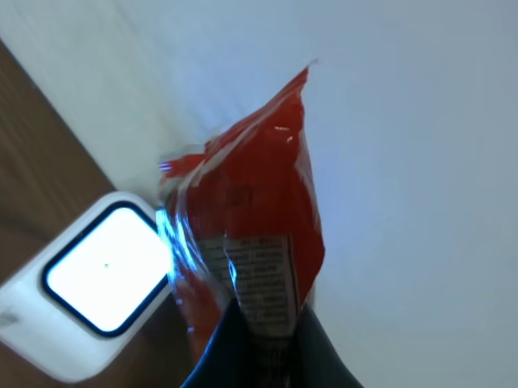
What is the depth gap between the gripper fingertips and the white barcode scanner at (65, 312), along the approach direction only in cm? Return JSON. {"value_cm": 10.9}
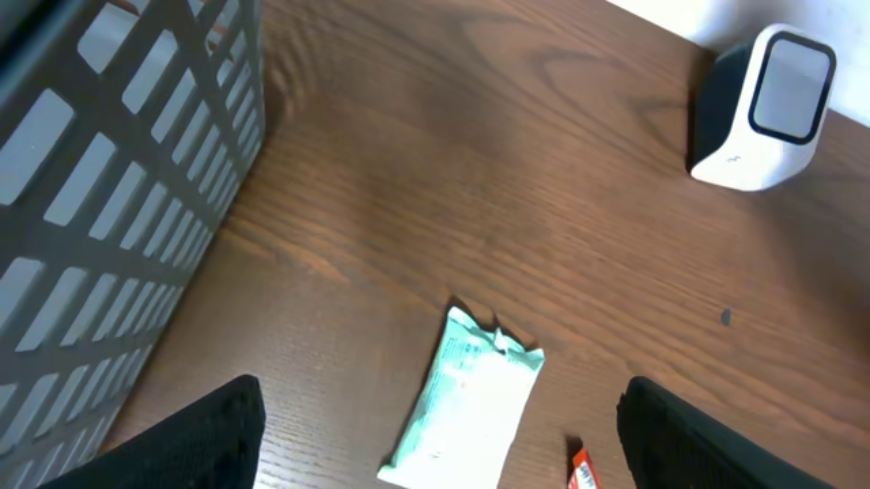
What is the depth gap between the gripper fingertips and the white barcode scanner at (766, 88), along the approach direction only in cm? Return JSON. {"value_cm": 32.0}
